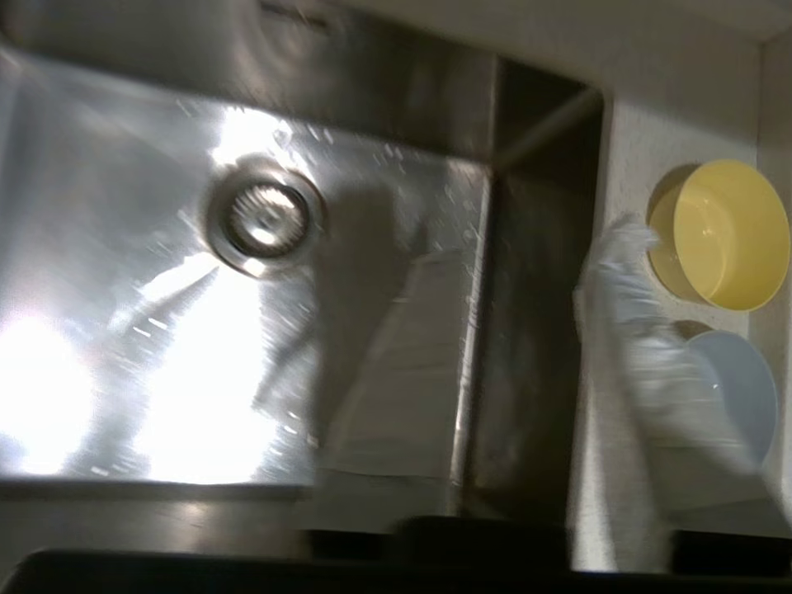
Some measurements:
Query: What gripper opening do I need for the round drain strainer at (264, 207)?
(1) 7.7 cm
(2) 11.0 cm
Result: (2) 11.0 cm
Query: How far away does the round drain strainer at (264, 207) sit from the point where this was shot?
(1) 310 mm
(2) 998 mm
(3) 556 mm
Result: (3) 556 mm
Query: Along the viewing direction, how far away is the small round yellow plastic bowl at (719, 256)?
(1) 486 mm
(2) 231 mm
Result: (1) 486 mm
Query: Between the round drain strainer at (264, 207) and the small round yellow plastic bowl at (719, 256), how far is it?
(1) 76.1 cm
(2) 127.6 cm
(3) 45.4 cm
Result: (3) 45.4 cm
